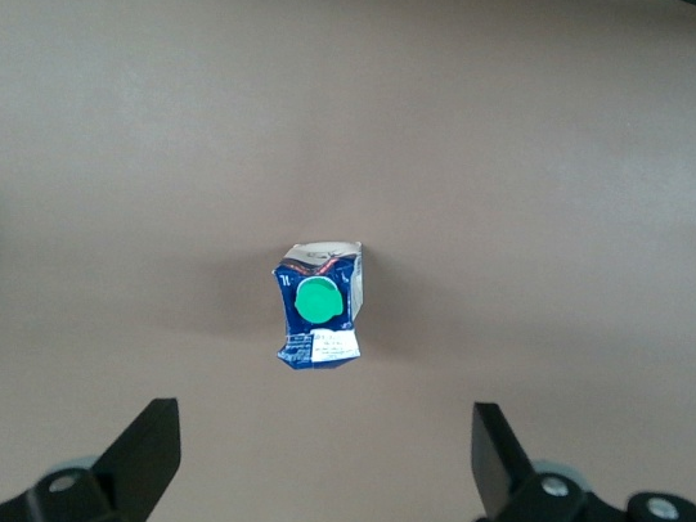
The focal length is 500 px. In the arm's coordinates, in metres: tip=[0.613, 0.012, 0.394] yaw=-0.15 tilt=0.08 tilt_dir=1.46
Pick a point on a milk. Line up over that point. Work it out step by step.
Milk: at (319, 304)
Going straight down, the gripper lands at: (347, 302)
Offset right in the image ≈ -0.020 m
Offset up in the image ≈ 0.001 m
Image right, in the arm's axes = (cos(yaw), sin(yaw)) = (cos(-0.15), sin(-0.15)) = (0.989, -0.149)
Image up, in the arm's axes = (-sin(yaw), cos(yaw)) = (0.149, 0.989)
Move = offset right × image right + offset up × image up = -0.020 × (0.989, -0.149) + 0.001 × (0.149, 0.989) = (-0.020, 0.004) m
Target = tip + move = (0.613, 0.012) + (-0.020, 0.004) = (0.593, 0.016) m
Distance to move = √((-0.020)² + 0.004²) = 0.02040 m
Lined up to begin with (within 0.02 m)? 0.02040 ≥ 0.02, so no
